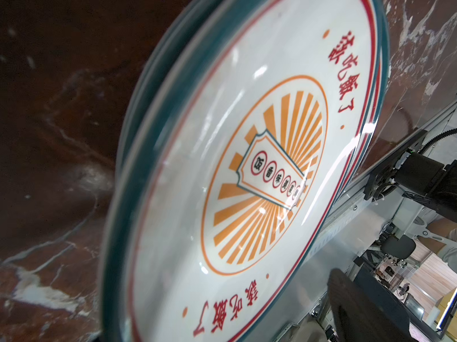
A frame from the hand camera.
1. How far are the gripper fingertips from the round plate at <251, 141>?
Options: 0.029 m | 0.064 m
0.064 m
